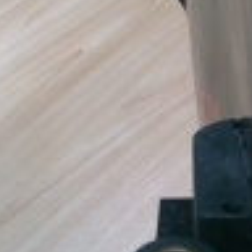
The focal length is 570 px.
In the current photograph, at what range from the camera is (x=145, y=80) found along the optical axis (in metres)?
0.404

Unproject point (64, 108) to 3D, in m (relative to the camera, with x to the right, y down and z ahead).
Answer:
(-0.039, -0.011, 0.378)

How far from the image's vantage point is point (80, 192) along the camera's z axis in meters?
0.334

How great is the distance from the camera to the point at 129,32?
438 millimetres

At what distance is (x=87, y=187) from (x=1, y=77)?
106 millimetres

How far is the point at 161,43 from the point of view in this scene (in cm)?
43.3

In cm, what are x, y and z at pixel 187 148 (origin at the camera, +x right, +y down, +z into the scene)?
(4.0, 1.4, 36.4)

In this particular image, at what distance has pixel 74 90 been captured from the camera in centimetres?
39.0

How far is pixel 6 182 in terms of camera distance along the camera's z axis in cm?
33.4

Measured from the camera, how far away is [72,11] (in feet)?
1.467

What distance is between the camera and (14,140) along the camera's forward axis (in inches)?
14.02

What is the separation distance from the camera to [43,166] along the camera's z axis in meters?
0.344

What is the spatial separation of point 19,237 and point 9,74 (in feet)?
0.419

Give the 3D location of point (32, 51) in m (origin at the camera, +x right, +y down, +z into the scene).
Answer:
(-0.064, -0.053, 0.413)
